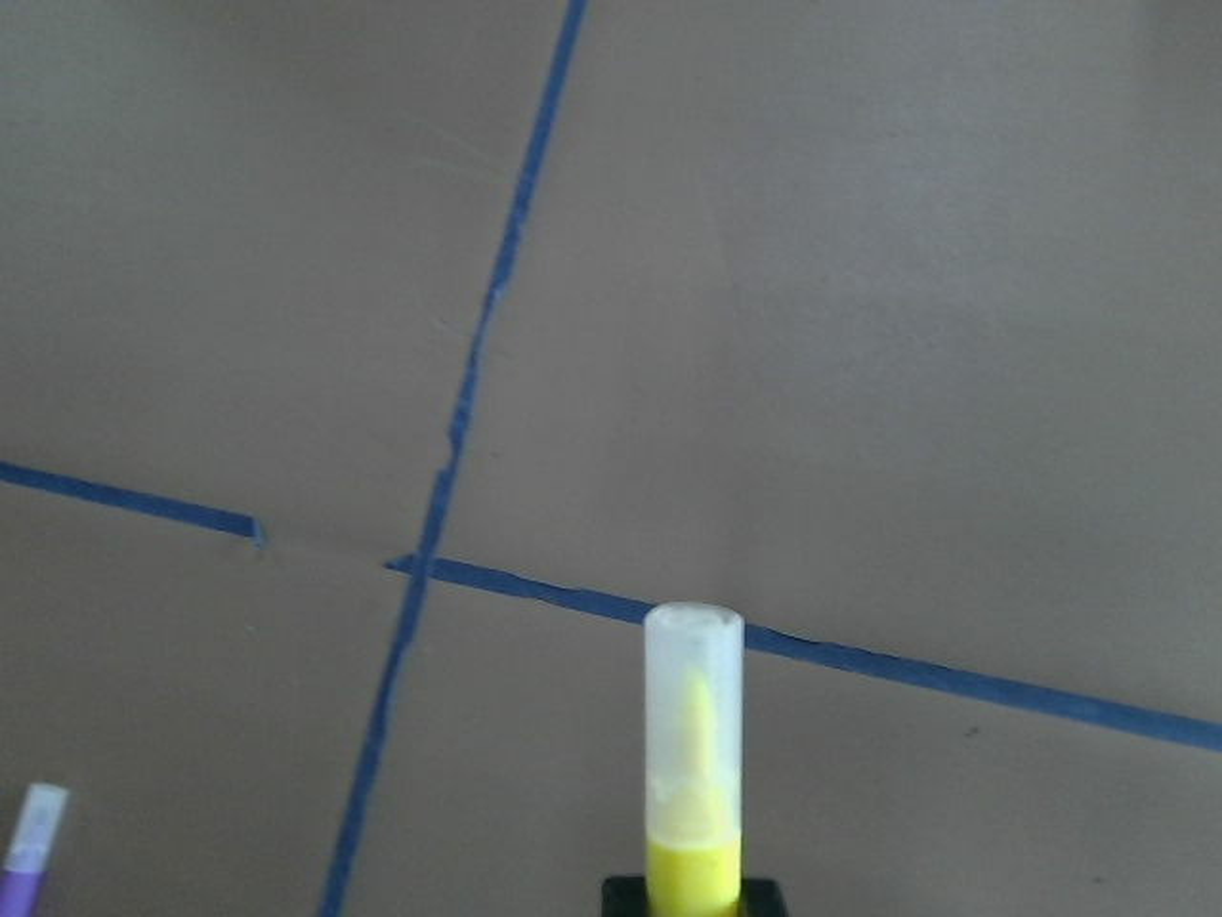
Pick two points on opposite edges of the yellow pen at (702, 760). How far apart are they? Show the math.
Real span ≈ 1.5 cm
Opposite edges: (646, 760), (739, 760)
Span in pixels = 739 - 646 = 93 px
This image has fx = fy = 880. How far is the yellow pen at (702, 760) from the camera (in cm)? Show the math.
Depth = focal length * real span / span in pixels = 880 * 1.5 / 93 = 14.2 cm
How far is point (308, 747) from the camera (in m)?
0.397
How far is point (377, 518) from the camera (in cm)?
42.1
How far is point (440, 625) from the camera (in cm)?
40.1
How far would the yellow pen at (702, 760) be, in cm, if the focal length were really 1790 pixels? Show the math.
Depth = focal length * real span / span in pixels = 1790 * 1.5 / 93 = 28.9 cm
